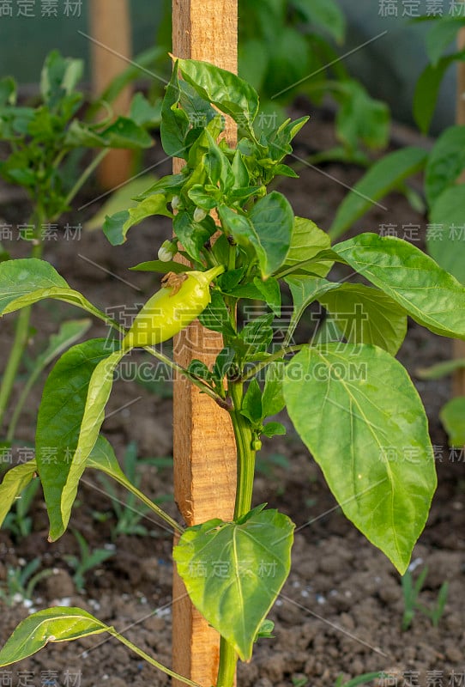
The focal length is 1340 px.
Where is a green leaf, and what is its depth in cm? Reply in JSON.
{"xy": [366, 440], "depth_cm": 66.8}
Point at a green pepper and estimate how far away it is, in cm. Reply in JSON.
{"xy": [172, 307], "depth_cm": 67.3}
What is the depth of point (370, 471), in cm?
66.5
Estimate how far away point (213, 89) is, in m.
0.71
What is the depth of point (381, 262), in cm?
70.6
